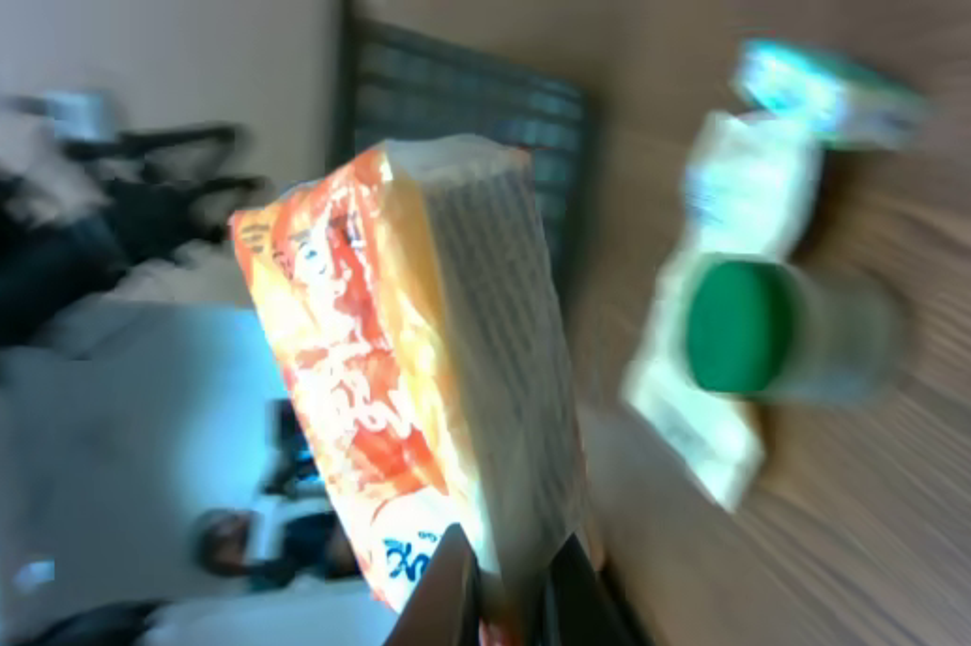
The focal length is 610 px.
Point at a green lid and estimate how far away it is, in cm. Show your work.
Pixel: (742, 303)
Opposite edges: (739, 260), (739, 393)
Size in pixels = 393 - 260 = 133 px
Real size ≈ 5.9 cm
Depth = focal length * real size / size in pixels = 610 * 5.9 / 133 = 27.1 cm
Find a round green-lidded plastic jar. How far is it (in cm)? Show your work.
Pixel: (791, 331)
Opposite edges: (684, 319), (899, 350)
Size in pixels = sqrt((899 - 684)^2 + (350 - 319)^2) = 217 px
Real size ≈ 9.9 cm
Depth = focal length * real size / size in pixels = 610 * 9.9 / 217 = 27.8 cm
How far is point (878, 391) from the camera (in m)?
0.292
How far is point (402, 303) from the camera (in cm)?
7.7
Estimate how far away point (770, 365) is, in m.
0.259
